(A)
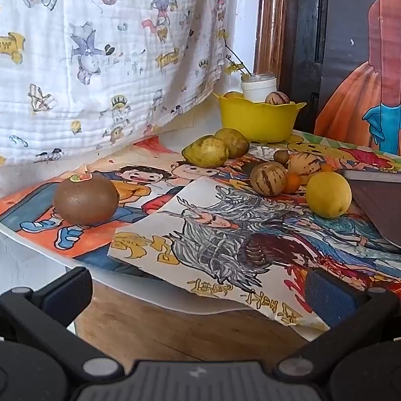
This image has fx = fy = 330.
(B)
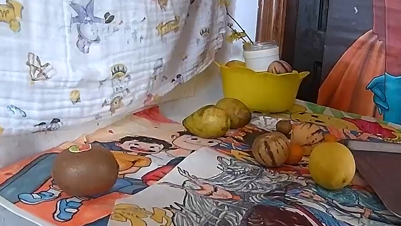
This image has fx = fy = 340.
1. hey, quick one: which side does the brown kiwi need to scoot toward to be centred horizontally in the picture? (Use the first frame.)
Right
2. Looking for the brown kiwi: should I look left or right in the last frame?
Left
